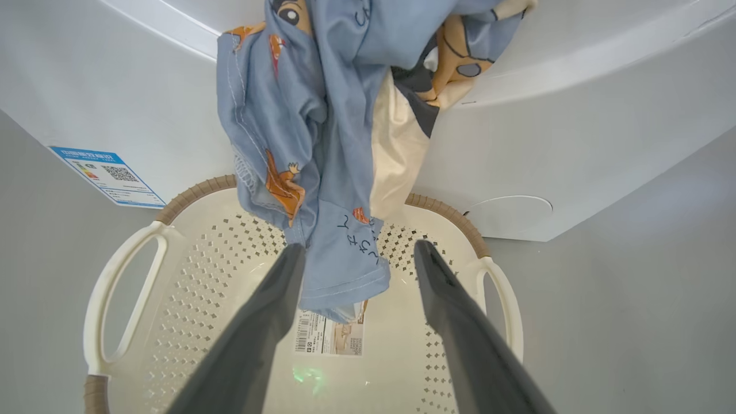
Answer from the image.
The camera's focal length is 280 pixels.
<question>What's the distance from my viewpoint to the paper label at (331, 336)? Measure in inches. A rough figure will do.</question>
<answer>approx. 13 inches</answer>
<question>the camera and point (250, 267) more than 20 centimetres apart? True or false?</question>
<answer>true</answer>
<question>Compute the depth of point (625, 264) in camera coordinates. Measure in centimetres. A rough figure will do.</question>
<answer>approx. 43 centimetres</answer>
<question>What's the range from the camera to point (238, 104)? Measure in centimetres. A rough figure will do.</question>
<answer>approx. 13 centimetres</answer>
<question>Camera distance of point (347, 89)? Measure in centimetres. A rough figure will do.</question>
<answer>approx. 12 centimetres</answer>
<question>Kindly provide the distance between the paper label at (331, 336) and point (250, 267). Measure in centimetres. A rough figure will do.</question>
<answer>approx. 13 centimetres</answer>
